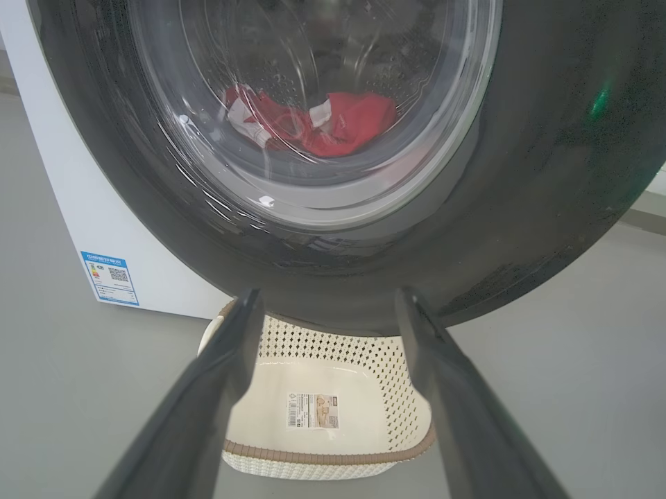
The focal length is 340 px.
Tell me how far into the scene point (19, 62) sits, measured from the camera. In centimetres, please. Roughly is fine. roughly 31 centimetres
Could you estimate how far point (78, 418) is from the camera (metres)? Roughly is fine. roughly 0.44 metres
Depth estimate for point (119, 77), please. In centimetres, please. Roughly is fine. roughly 31 centimetres
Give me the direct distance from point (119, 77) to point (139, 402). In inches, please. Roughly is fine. roughly 17 inches
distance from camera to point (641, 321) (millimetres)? roughly 804 millimetres
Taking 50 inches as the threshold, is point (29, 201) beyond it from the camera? no
